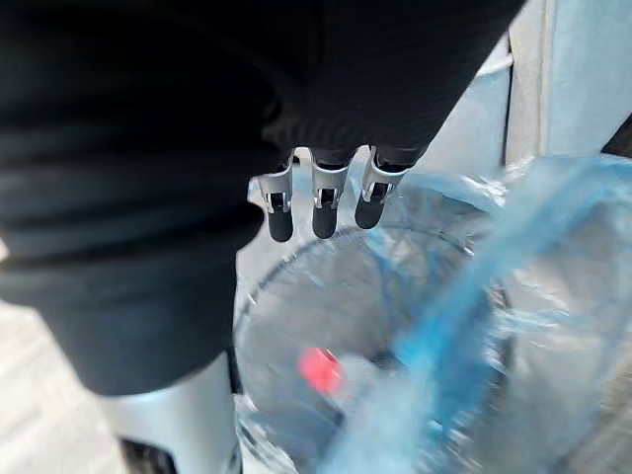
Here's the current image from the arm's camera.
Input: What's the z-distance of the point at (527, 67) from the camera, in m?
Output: The camera is 0.285 m from the point at (527, 67).
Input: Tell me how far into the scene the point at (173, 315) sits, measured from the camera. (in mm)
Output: 65 mm or so.
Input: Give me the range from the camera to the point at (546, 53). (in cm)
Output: It's about 27.4 cm away.
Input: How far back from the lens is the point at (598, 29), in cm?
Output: Roughly 28.7 cm.
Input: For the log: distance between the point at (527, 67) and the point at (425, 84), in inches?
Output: Roughly 12.8 in in a straight line.
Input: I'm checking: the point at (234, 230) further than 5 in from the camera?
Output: no
